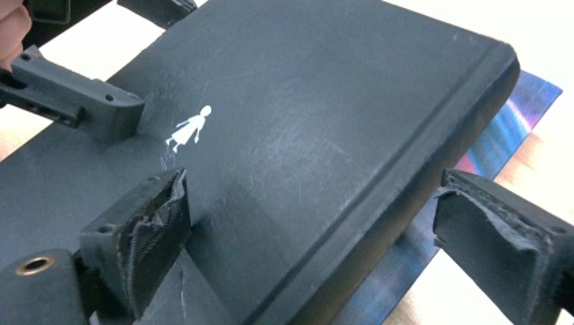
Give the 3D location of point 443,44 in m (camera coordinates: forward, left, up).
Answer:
(0.116, -0.062, 0.047)

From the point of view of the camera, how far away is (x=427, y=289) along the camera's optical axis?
0.454ft

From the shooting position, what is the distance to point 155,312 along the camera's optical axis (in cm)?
8.2

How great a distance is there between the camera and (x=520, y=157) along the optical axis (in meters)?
0.16

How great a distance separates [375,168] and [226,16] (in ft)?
0.35

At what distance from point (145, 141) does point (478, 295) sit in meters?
0.16

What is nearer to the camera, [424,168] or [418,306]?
[424,168]

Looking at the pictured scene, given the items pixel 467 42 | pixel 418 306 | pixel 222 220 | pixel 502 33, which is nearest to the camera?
pixel 222 220

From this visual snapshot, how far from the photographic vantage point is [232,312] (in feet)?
0.24

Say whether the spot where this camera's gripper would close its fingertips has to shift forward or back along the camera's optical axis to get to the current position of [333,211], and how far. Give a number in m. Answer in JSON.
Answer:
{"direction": "back", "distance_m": 0.021}

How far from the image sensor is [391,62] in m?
0.12

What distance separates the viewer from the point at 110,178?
10.8 cm

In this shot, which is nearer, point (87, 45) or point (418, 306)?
point (418, 306)

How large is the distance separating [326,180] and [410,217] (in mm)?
29

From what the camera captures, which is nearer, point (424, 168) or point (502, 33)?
point (424, 168)

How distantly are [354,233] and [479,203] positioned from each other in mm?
34

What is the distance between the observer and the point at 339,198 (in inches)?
3.64

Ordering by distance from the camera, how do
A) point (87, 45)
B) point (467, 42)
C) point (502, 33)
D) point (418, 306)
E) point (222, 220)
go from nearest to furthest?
point (222, 220) < point (467, 42) < point (418, 306) < point (502, 33) < point (87, 45)

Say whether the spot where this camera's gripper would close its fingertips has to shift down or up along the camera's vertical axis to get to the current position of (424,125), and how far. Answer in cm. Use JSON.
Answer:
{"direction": "up", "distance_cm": 1.9}

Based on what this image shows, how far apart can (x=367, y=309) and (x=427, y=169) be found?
2.30 inches

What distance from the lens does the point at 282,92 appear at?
0.10 m

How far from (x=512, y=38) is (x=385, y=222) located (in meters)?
0.19

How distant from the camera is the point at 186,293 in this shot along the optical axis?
0.264 ft

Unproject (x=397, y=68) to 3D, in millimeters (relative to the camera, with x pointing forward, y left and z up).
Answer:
(115, -43, 37)

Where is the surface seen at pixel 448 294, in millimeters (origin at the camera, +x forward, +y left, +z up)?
(135, -75, -61)

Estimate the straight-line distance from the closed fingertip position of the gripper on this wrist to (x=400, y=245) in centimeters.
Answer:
4.8

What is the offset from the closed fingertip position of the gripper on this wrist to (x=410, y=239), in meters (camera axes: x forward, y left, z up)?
(0.008, -0.042, -0.025)
